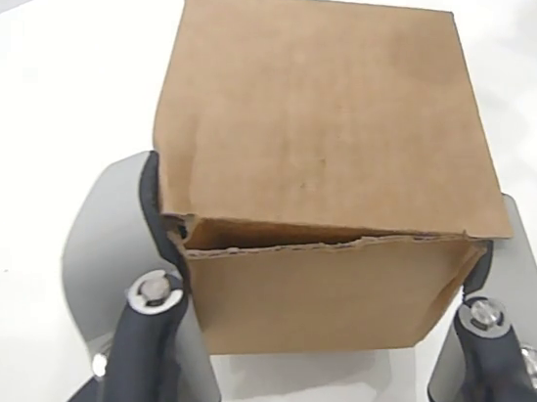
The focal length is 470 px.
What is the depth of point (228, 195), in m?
0.102
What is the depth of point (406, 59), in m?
0.129
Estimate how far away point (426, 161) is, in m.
0.110
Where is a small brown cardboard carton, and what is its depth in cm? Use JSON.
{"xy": [333, 201], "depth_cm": 10.2}
